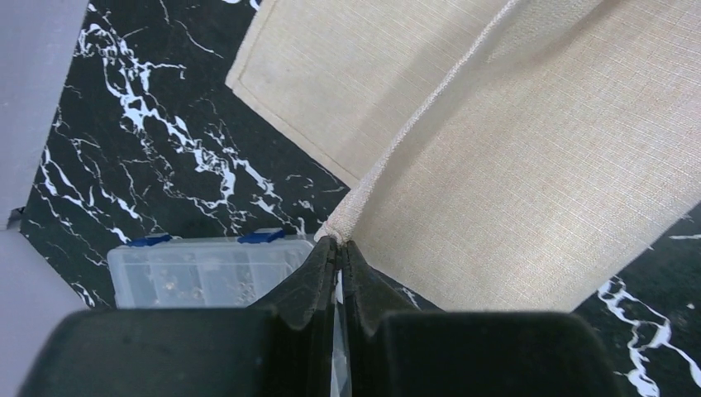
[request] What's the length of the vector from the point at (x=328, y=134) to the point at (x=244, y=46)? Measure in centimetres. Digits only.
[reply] 9.5
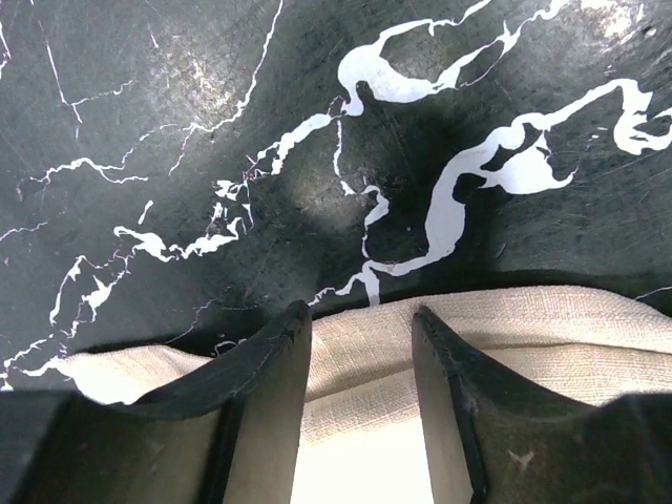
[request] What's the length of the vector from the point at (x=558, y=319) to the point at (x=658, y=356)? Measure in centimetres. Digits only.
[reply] 2.9
